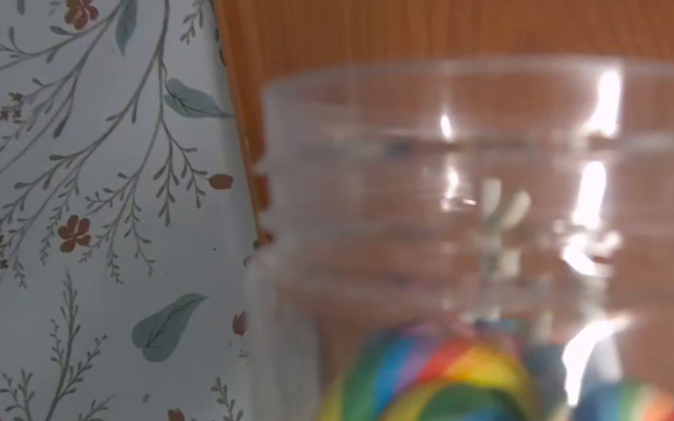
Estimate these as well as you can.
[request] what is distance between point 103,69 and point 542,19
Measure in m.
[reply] 0.185 meters
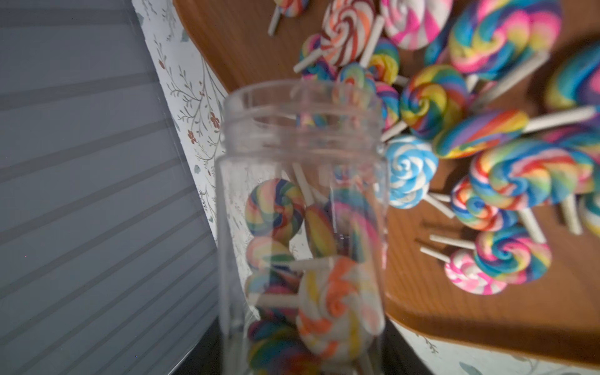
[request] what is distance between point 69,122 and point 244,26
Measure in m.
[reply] 0.225 meters
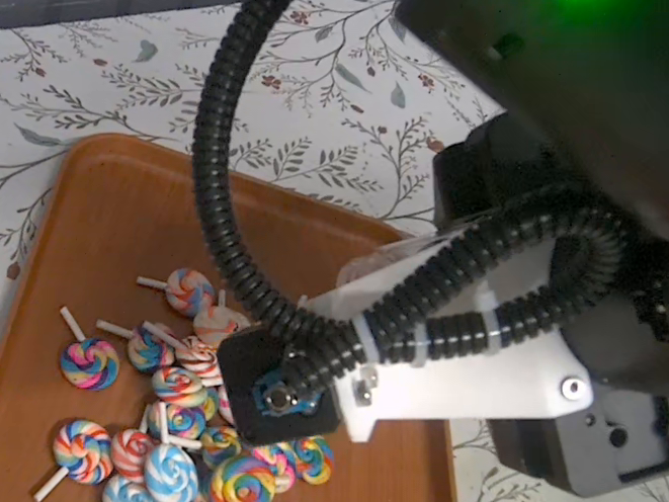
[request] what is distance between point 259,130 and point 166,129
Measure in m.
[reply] 0.067 meters
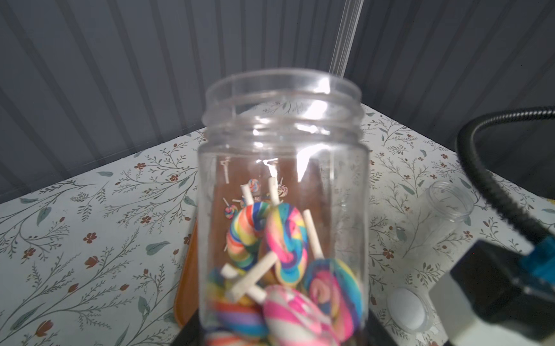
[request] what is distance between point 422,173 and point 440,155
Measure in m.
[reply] 0.103 meters
